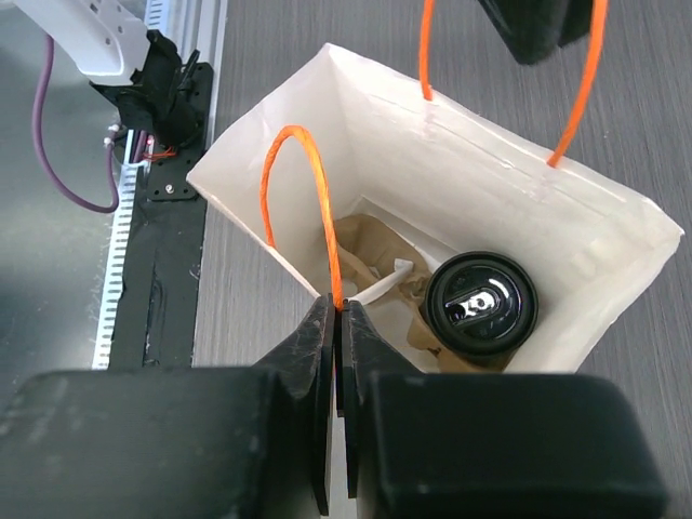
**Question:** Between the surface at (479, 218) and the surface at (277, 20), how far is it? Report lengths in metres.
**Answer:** 0.448

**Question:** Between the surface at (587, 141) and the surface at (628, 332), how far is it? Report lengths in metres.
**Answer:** 0.216

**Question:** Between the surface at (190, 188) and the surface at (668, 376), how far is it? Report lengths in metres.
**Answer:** 0.564

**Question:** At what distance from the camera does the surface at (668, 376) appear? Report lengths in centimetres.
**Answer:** 41.0

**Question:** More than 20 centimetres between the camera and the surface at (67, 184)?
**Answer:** yes

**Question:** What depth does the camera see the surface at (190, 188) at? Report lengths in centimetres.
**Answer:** 53.2

